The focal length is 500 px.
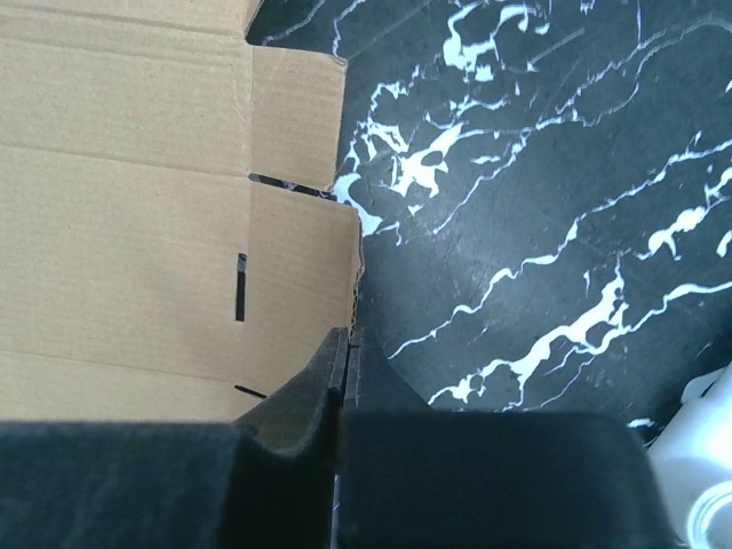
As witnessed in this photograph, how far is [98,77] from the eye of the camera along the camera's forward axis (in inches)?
7.86

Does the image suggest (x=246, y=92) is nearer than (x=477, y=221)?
Yes

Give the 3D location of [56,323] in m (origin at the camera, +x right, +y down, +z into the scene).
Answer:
(-0.136, 0.021, 0.220)

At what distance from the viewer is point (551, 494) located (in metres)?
0.030

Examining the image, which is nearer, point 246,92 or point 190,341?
point 246,92

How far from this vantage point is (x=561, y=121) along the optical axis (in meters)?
0.210

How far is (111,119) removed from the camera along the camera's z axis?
20.3 centimetres

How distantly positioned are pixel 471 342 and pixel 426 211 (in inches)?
2.42

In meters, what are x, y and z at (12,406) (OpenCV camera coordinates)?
(-0.161, 0.060, 0.227)

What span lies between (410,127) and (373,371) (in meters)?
0.137

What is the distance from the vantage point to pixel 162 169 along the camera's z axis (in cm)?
20.5

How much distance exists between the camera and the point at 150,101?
7.87 inches

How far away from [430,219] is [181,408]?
0.460 feet

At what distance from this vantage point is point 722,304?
21.6cm

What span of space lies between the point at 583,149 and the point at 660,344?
9.4 centimetres

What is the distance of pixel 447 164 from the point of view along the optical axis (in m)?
0.213

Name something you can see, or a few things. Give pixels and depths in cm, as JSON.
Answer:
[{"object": "paper box", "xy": [97, 229], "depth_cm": 21.2}]

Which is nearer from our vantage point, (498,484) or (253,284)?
(498,484)
